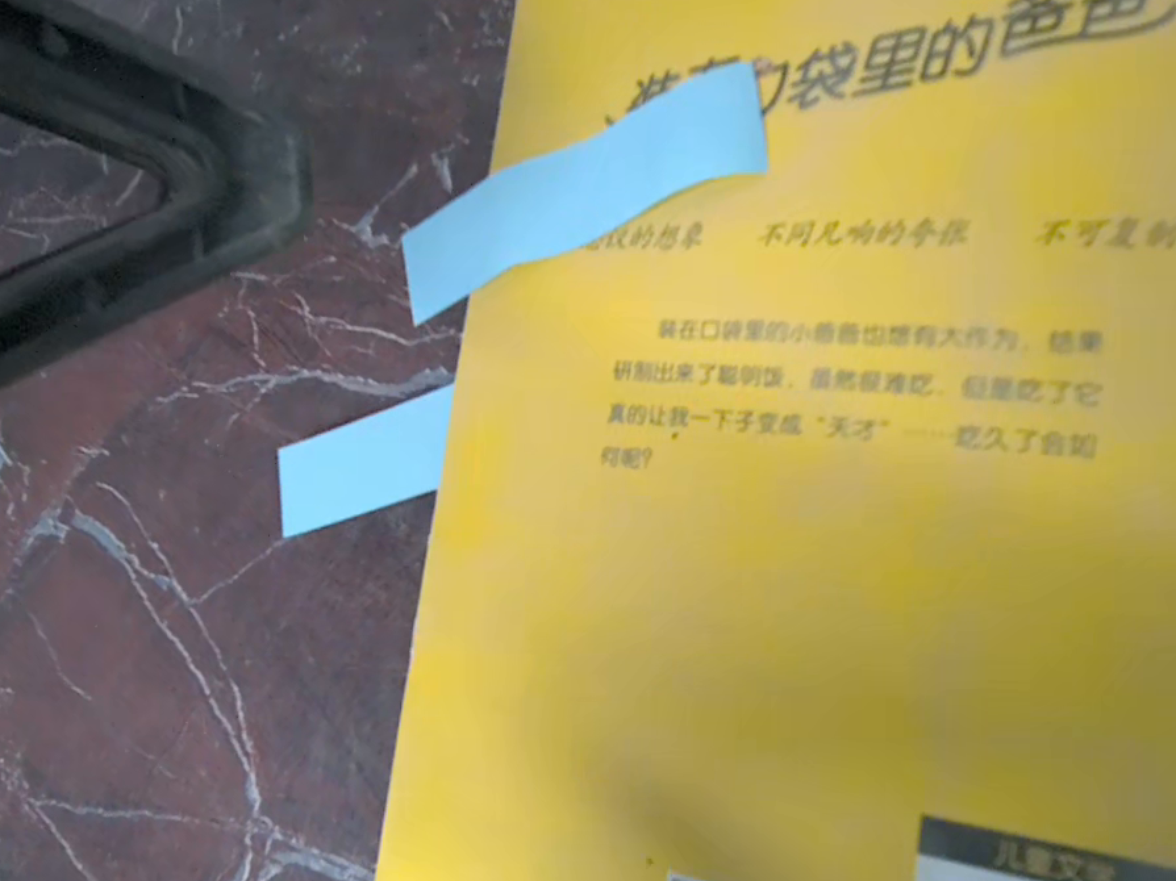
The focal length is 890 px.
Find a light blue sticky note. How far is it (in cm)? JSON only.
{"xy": [693, 134], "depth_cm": 15.6}
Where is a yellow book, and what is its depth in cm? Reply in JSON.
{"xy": [904, 610], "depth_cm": 13.3}
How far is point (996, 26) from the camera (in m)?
0.14
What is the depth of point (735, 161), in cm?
15.3
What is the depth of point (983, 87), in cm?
13.9
